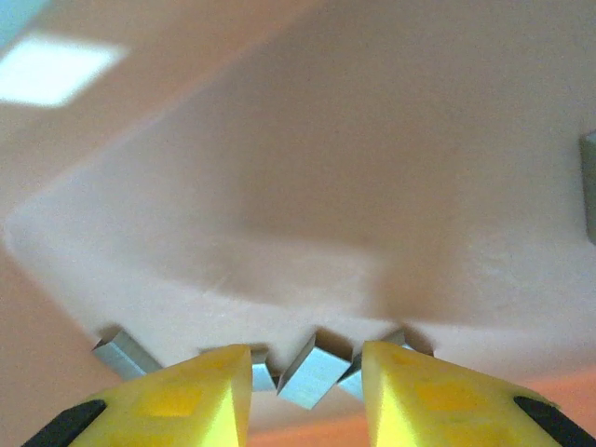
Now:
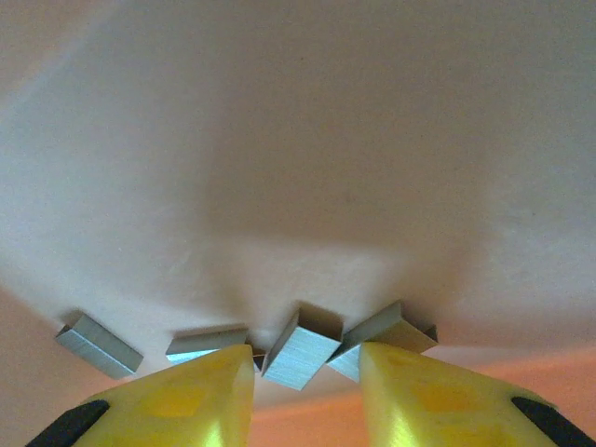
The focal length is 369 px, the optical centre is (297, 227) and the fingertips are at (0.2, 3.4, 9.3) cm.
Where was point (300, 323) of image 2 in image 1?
[316, 345]
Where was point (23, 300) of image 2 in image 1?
[67, 314]
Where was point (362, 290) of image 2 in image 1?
[371, 317]
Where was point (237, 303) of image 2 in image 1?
[261, 325]
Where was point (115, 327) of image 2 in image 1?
[147, 343]
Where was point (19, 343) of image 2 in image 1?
[55, 355]
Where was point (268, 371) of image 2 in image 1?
[283, 389]
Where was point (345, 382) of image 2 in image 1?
[354, 404]
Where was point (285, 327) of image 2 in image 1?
[302, 349]
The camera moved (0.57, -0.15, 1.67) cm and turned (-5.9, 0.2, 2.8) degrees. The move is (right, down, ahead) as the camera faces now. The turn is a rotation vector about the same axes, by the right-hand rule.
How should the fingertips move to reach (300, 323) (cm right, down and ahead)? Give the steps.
Same point in image 1: (316, 345)
Lens distortion: small
Corrected for the turn = (316, 345) rotated by (5.9, -0.2, -2.8) degrees = (319, 303)
Disparity in y = 303 − 323 = -20 px
Pixels from centre = 303 − 227 = 76 px
Depth = (focal length × move down − pixels from centre × move ahead) / disparity = (369 × (-0.15) − 76 × 1.67) / (-20) = (-55.35 − 126.92) / (-20) = -182.27 / (-20) = 9.1 cm
Right of the camera = (x − centre x) × depth / focal length = (300 − 297) × 9.1 / 369 = 0.1 cm
Down from the camera = (y − centre y) × depth / focal length = (323 − 227) × 9.1 / 369 = 2.4 cm
From the fingertips = (right, down, depth) − fingertips = (0.1, 2.4, 9.1) − (0.2, 3.4, 9.3) = (-0.1, -1.0, -0.2) cm
Is that point where the fingertips would close? maybe
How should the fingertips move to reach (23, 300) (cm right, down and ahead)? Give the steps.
Same point in image 1: (67, 314)
Lens distortion: small
Corrected for the turn = (67, 314) rotated by (5.9, -0.2, -2.8) degrees = (73, 286)
Disparity in x = 73 − 23 = 50 px
Pixels from centre = 73 − 297 = -224 px
Depth = (focal length × move right − pixels from centre × move ahead) / disparity = (369 × 0.57 − (-224) × 1.67) / 50 = (210.33 − (-374.08)) / 50 = 584.41 / 50 = 11.7 cm
Right of the camera = (x − centre x) × depth / focal length = (23 − 297) × 11.7 / 369 = -8.7 cm
Down from the camera = (y − centre y) × depth / focal length = (300 − 227) × 11.7 / 369 = 2.3 cm
From the fingertips = (right, down, depth) − fingertips = (-8.7, 2.3, 11.7) − (0.2, 3.4, 9.3) = (-8.9, -1.1, 2.4) cm
Is that point where the fingertips would close? no
